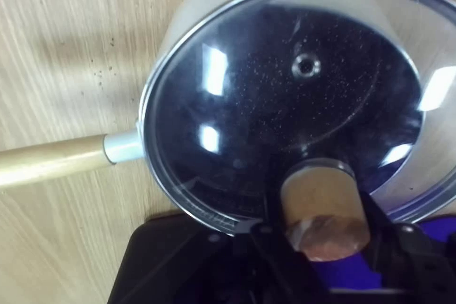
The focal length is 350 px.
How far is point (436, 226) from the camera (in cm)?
38.2
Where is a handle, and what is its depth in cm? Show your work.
Position in the image: (33, 162)
Endpoints: (43, 144), (49, 179)
Apparent size = √((49 - 43)² + (179 - 144)²) = 36 px
Physical size ≈ 2.5 cm
Depth = focal length · physical size / apparent size = 350 · 2.5 / 36 = 24.3 cm
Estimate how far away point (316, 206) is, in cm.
14.7
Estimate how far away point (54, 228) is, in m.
0.457
